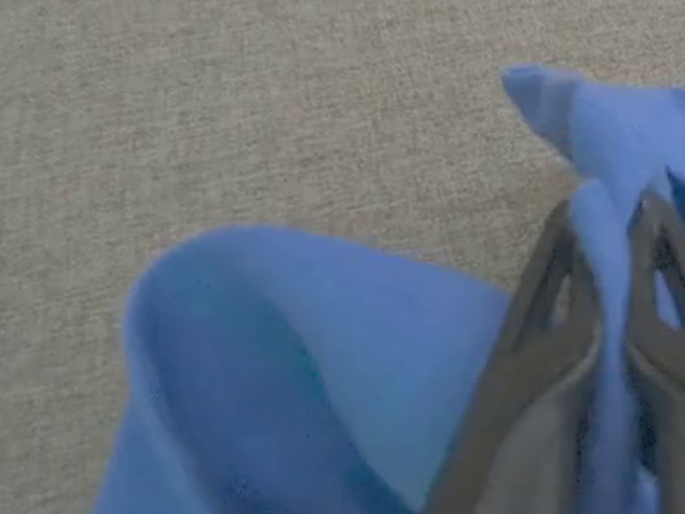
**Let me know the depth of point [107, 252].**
191 mm

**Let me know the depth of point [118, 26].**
219 mm

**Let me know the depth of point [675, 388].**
80 mm

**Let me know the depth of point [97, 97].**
210 mm

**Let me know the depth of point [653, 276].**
100 mm

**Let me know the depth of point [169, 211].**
192 mm

